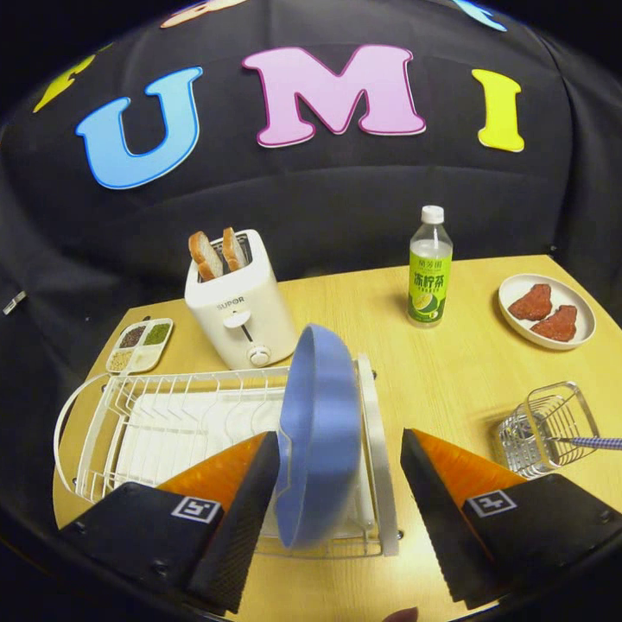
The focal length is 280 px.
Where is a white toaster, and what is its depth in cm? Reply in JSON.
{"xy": [236, 311], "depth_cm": 32.4}
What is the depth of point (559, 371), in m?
0.333
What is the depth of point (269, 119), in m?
0.382
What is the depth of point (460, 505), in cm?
6.9
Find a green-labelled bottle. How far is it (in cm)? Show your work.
Location: (429, 268)
Edges: (408, 264), (451, 265)
Size in the image = √((451 − 408)² + (265 − 264)²) = 43 px
Real size ≈ 5.8 cm
Depth = focal length × real size ÷ size in the image = 280 × 5.8 ÷ 43 = 37.8 cm
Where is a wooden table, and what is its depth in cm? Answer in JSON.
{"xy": [472, 363], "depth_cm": 37.5}
